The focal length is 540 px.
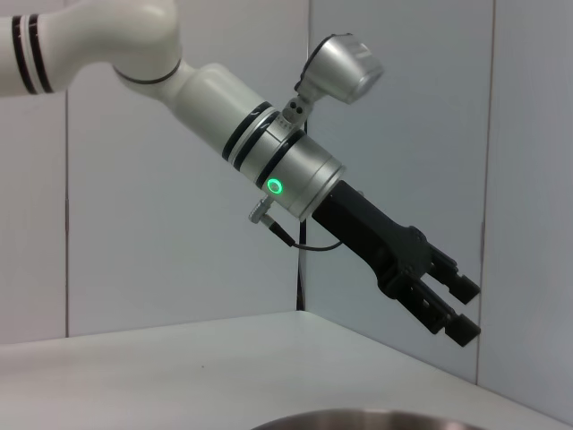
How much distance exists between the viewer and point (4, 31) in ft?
1.326

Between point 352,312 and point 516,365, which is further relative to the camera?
point 352,312

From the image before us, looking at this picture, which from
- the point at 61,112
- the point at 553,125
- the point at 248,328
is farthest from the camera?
the point at 248,328

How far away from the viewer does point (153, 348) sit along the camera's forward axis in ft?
2.577

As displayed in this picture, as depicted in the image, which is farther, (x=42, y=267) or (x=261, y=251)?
(x=261, y=251)

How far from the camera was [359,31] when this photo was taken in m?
0.850

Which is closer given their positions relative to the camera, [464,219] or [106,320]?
[464,219]

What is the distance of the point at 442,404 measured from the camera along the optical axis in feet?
2.044

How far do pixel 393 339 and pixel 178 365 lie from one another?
0.315 m

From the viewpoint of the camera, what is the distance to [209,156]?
905 millimetres

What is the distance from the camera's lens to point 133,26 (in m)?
0.404

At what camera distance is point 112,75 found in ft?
2.688

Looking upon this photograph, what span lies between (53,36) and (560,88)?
0.483 meters

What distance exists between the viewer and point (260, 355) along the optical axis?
30.16 inches

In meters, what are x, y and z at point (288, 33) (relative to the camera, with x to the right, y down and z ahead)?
(-0.007, -0.319, 0.951)

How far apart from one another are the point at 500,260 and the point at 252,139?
36.1 cm

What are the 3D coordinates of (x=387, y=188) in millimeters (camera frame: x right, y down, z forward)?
(141, -41, 808)

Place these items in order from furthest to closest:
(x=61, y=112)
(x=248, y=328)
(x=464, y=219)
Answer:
(x=248, y=328) > (x=61, y=112) > (x=464, y=219)

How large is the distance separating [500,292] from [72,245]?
0.601m

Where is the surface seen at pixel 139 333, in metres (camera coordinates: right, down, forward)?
(-0.238, 0.183, 0.849)

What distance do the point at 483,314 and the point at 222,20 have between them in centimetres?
60.5

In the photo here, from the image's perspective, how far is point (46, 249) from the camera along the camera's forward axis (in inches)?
31.45

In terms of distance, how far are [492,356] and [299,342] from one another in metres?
0.289
